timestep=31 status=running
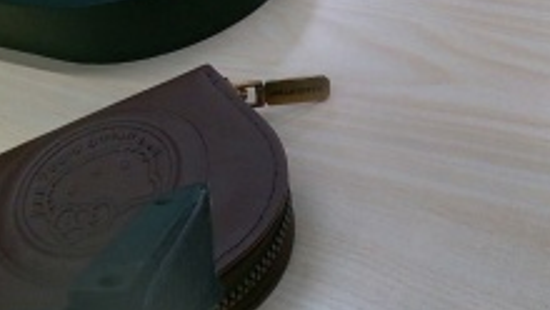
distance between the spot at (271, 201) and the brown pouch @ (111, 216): 4.5 cm
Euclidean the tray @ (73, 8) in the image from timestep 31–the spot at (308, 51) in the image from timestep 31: 9.4 cm
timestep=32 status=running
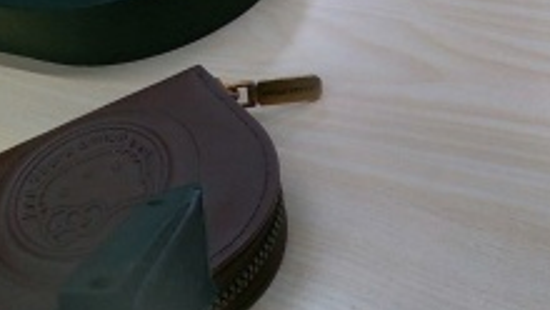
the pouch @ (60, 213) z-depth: 16.1 cm
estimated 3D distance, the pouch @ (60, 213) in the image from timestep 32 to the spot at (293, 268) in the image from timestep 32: 6.8 cm
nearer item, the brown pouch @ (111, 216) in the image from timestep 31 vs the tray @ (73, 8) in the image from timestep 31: The brown pouch
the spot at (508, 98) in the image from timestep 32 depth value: 18.5 cm
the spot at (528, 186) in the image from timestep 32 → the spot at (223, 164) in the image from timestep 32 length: 9.3 cm
